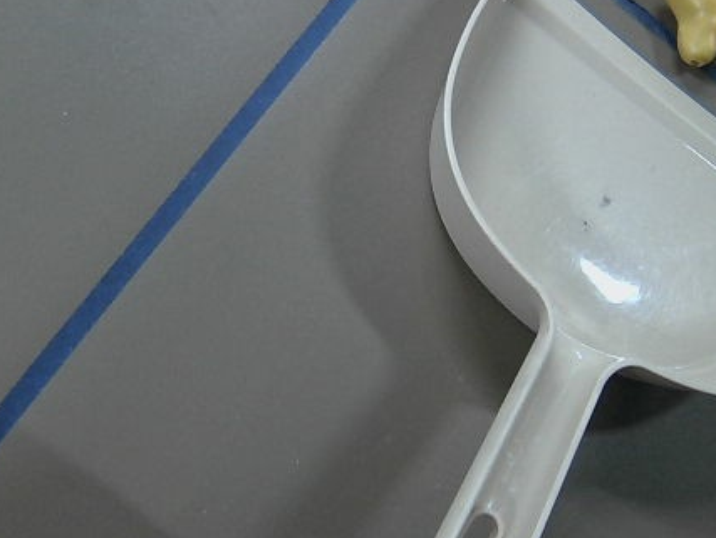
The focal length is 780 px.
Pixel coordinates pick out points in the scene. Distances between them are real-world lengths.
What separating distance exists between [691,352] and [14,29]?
34.1 cm

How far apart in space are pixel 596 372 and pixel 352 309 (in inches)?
4.23

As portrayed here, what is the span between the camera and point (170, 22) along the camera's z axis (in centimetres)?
35.5

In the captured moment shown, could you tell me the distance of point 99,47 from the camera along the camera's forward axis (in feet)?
1.137

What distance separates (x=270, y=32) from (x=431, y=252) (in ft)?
0.414

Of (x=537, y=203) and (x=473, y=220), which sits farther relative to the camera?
(x=537, y=203)

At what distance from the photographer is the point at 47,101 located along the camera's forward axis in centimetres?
33.7

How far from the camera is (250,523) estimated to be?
1.048 ft

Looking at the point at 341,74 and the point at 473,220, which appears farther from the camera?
the point at 341,74

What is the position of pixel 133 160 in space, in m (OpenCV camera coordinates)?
(-0.098, -0.047, 0.340)

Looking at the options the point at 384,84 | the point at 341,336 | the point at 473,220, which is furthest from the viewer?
the point at 384,84

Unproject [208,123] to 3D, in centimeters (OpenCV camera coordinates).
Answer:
(-6.7, -6.5, 35.0)

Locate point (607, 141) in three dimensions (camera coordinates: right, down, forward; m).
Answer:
(0.123, -0.063, 0.387)

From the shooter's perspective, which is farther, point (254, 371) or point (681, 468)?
point (681, 468)

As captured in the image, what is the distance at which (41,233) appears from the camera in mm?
326

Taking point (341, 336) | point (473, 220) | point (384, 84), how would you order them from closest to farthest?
1. point (473, 220)
2. point (341, 336)
3. point (384, 84)

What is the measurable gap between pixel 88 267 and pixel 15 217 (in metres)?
0.036

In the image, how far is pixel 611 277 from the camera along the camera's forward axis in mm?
373

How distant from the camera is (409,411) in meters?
0.342

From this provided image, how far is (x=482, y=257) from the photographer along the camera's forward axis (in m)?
0.327

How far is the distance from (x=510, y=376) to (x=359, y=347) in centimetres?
7.1

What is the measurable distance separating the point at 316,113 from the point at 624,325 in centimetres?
17.6

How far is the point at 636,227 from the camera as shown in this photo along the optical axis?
0.381m
